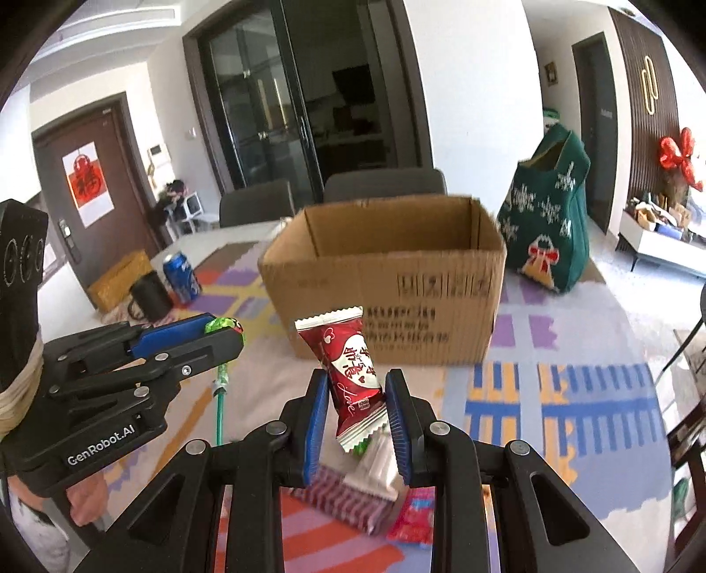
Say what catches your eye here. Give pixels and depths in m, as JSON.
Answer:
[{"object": "lollipop", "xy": [222, 323], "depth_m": 0.133}, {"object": "white packet", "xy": [380, 467], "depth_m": 0.196}, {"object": "red candy packet", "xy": [349, 366], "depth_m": 0.109}]

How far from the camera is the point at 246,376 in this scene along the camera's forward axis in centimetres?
33.5

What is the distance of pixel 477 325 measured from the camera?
244 millimetres

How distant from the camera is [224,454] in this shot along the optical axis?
65 millimetres

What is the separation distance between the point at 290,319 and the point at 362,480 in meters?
0.181

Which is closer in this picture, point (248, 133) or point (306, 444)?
point (306, 444)

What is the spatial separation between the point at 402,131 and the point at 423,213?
1.335m

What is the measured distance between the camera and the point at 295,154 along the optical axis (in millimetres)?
1555

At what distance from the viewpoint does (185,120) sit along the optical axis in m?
1.427

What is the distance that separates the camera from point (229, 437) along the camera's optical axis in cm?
26.3

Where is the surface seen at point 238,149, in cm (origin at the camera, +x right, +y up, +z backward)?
(-87.4, 113.8, -163.7)

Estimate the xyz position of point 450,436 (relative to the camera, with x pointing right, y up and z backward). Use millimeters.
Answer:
(27, -38, -69)

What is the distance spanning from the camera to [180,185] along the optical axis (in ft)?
5.725

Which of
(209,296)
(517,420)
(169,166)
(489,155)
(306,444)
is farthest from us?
(169,166)

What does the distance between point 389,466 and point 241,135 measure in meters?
2.097

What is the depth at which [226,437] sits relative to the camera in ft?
0.862

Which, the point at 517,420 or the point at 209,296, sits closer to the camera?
the point at 517,420

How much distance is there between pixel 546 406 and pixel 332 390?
0.250 m
